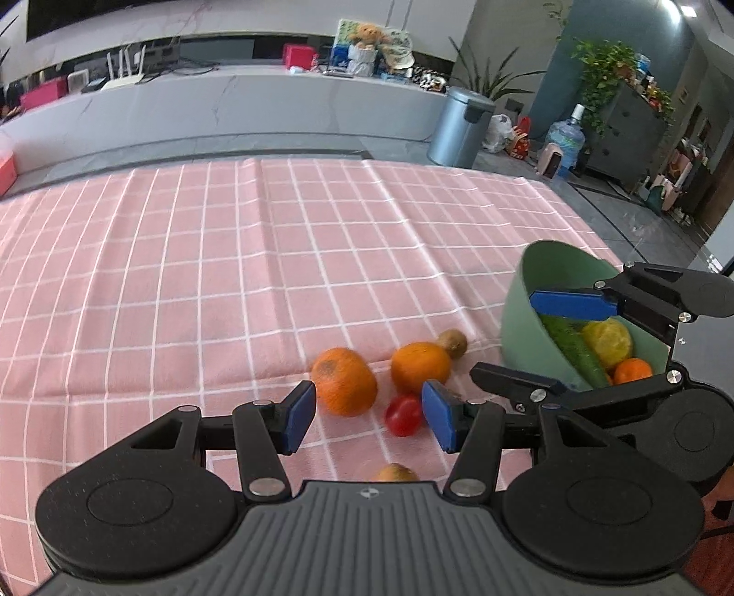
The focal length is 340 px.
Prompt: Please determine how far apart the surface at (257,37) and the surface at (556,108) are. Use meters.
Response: 2.13

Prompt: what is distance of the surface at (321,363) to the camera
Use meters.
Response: 0.21

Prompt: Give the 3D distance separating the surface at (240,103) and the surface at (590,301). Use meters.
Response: 1.57

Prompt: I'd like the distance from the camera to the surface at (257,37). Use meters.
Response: 1.23

